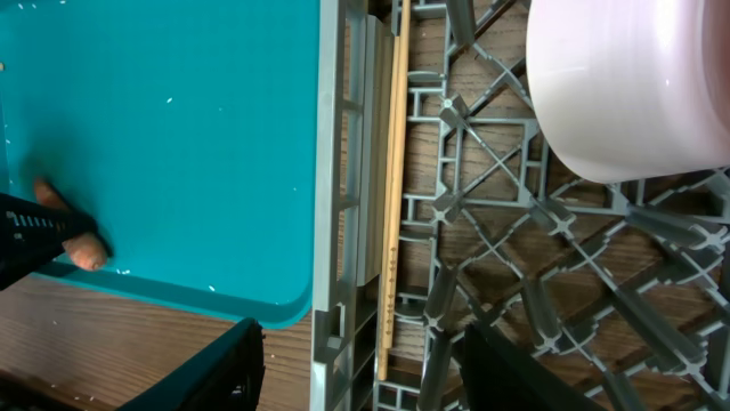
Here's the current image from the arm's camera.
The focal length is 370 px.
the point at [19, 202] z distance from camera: 32 centimeters.
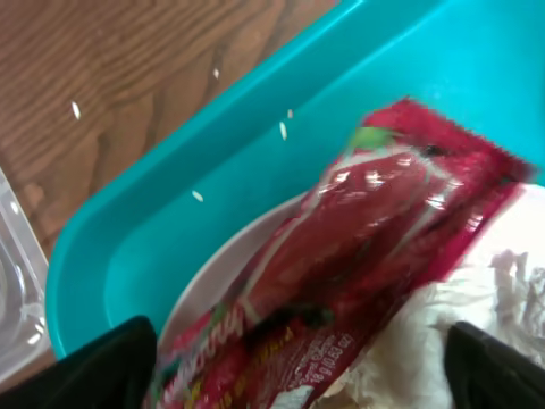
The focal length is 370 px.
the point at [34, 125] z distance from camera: 17 centimeters.
